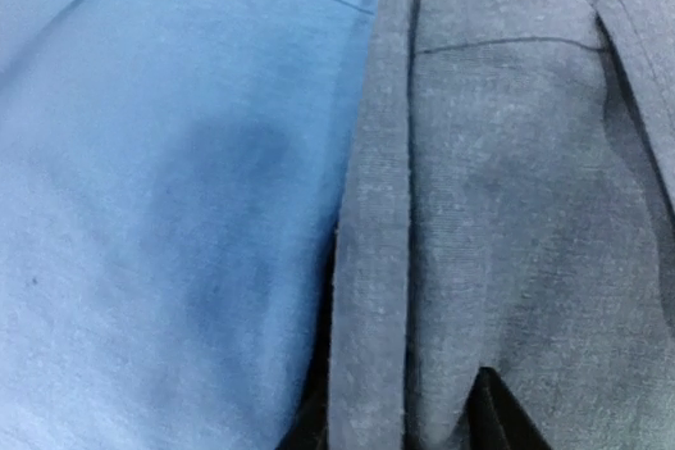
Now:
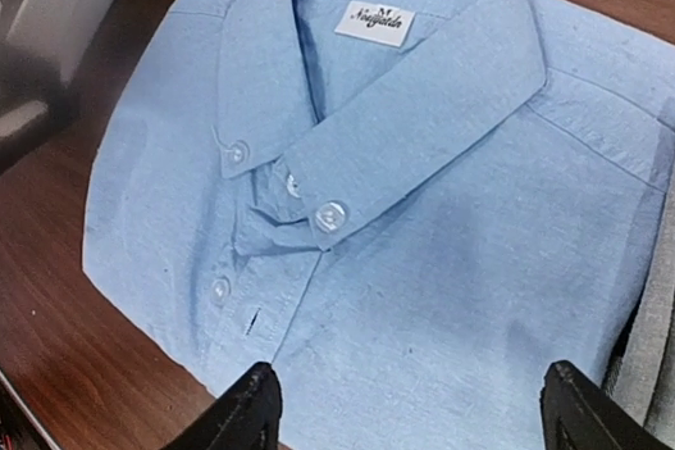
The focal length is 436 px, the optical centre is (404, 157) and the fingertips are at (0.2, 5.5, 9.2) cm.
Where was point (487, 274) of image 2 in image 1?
[116, 152]
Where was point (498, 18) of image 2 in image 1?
out of view
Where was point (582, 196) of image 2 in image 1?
[255, 30]
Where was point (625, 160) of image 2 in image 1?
out of view
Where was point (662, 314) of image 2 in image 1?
[393, 185]
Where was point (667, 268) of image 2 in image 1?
[388, 100]
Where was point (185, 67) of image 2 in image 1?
out of view
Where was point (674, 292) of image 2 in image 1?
[408, 144]
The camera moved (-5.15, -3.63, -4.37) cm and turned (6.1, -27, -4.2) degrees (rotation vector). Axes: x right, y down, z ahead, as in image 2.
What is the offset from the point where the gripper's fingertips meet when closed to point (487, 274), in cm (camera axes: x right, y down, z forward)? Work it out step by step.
In image 1: (116, 152)
Lens distortion: too large to triangulate
Estimated depth ≈ 15.2 cm
Right of the camera ≈ 3.0 cm
Down from the camera ≈ 4.2 cm
From the fingertips = (right, down, depth) − fingertips = (3.0, 4.2, 15.2) − (0.2, 5.5, 9.2) = (2.8, -1.3, 6.0) cm
Would the fingertips close on that exact spot? no
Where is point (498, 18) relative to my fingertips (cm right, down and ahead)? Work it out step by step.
In image 1: out of view, so can't triangulate
Estimated depth ≈ 16.5 cm
Right of the camera ≈ 3.8 cm
Down from the camera ≈ -5.6 cm
From the fingertips = (right, down, depth) − fingertips = (3.8, -5.6, 16.5) − (0.2, 5.5, 9.2) = (3.6, -11.1, 7.3) cm
Would the fingertips close on that exact spot? no
